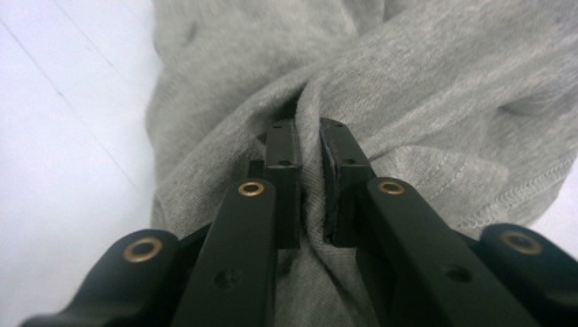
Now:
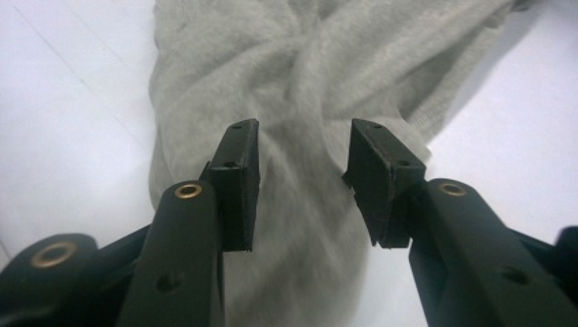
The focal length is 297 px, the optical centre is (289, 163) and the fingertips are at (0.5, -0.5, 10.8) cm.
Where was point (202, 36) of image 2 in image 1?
[221, 52]
